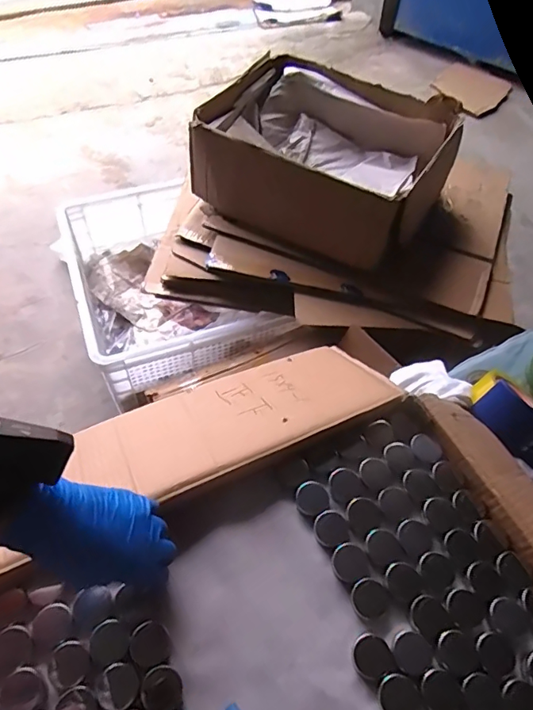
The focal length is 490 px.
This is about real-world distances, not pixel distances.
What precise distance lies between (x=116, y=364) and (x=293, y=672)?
30.99 inches

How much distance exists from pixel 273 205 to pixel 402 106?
416 millimetres

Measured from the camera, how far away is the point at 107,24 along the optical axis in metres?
2.329

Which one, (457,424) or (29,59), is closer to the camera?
(457,424)

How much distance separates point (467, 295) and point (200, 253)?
62.2 cm

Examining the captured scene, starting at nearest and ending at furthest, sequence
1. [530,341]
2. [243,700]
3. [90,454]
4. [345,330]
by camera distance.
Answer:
[243,700] < [90,454] < [530,341] < [345,330]

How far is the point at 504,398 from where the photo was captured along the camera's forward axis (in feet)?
2.080

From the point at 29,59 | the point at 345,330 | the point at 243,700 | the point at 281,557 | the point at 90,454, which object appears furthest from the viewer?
the point at 29,59

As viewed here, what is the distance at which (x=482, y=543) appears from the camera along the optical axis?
48.7 centimetres

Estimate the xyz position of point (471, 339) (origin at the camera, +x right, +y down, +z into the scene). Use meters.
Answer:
(0.449, -0.034, 1.069)

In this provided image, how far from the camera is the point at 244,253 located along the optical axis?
3.749 feet

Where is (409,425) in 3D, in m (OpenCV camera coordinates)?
(0.160, 0.079, 0.545)

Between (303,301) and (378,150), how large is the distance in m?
0.464

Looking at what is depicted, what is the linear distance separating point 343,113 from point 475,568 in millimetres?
1102

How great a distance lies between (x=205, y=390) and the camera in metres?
0.606

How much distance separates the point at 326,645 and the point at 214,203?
3.215 ft

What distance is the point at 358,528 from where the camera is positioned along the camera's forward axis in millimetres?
487

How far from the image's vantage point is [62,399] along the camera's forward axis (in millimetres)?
1473

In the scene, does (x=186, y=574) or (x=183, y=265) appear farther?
(x=183, y=265)

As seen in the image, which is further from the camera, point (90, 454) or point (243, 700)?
point (90, 454)

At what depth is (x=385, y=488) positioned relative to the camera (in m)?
0.510

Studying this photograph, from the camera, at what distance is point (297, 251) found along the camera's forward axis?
1141 mm

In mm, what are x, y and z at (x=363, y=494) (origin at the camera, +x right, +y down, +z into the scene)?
(101, 144, 506)
